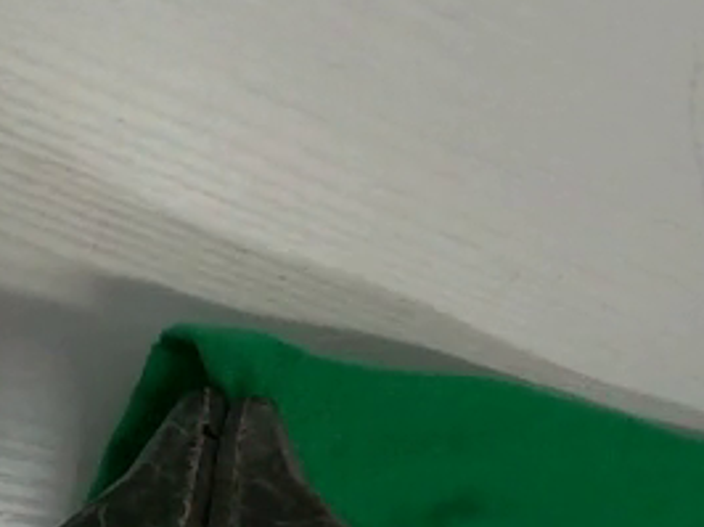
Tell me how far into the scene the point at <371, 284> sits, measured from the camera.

19.2 cm

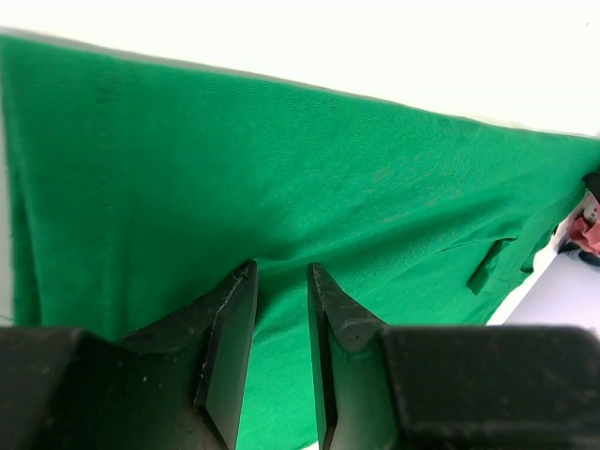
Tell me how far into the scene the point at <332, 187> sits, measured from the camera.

15.4 cm

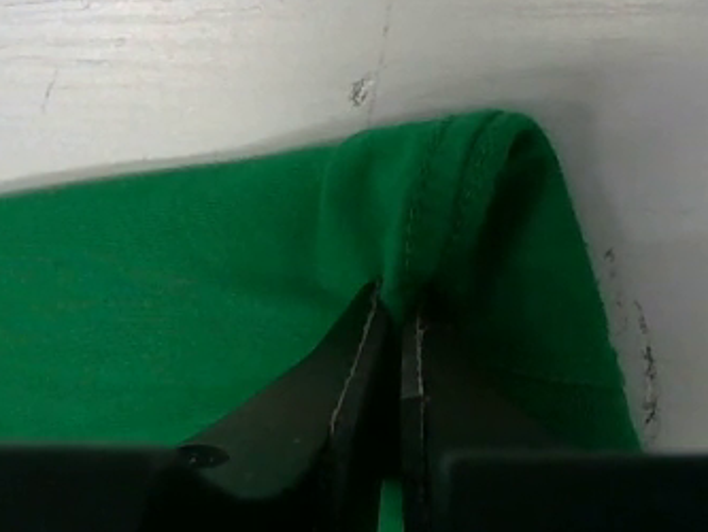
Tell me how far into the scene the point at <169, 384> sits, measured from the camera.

17.5 cm

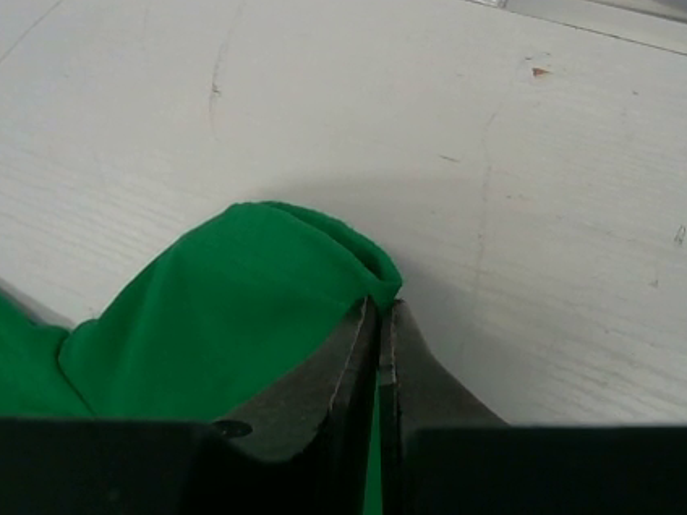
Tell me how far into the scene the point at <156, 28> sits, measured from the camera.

28.7 cm

